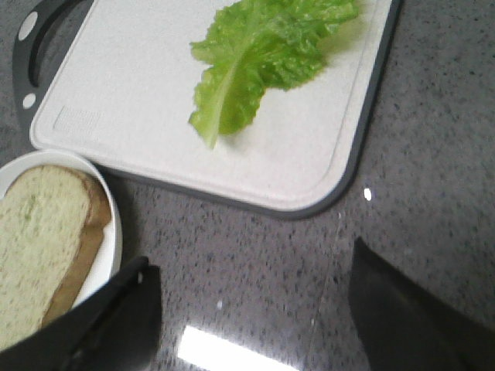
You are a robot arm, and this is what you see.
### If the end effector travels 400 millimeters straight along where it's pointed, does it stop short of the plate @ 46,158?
no

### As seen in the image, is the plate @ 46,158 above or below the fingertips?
above

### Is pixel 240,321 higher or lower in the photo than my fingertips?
lower

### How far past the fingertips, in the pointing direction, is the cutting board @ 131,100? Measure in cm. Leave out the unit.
24.3

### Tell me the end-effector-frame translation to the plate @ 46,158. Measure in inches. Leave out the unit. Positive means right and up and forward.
(-6.8, -1.1, 8.3)

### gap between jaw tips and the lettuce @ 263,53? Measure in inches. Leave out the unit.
8.3

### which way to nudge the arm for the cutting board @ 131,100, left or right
left

